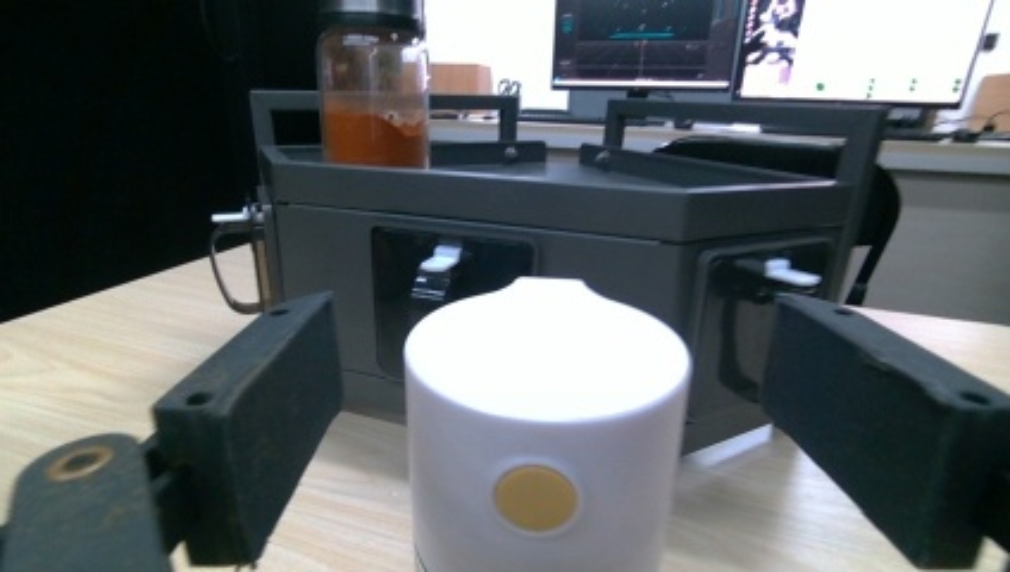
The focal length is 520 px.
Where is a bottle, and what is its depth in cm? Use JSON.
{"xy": [370, 48], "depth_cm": 28.2}
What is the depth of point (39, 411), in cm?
31.2
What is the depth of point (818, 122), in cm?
26.6
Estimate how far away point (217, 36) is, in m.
1.445
